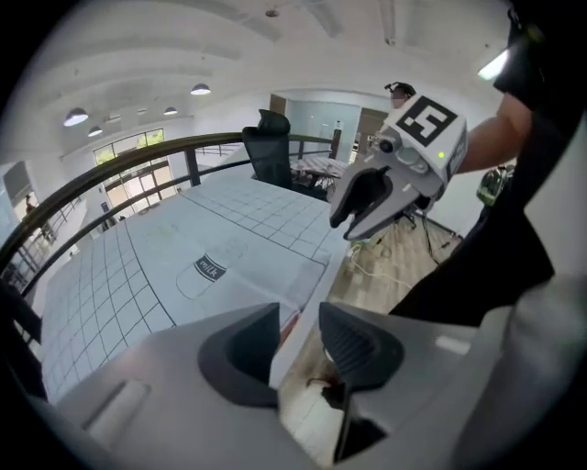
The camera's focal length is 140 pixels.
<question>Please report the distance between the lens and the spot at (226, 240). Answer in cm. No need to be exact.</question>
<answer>Close to 36 centimeters.</answer>
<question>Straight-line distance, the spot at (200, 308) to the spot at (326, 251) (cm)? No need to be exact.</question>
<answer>32 centimeters or so.</answer>
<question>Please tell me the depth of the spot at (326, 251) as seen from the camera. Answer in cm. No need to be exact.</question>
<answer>37 centimeters from the camera.</answer>
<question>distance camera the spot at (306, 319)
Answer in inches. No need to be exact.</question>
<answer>The spot at (306, 319) sits about 9 inches away.</answer>
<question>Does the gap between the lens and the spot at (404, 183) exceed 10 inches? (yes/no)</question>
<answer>No.</answer>
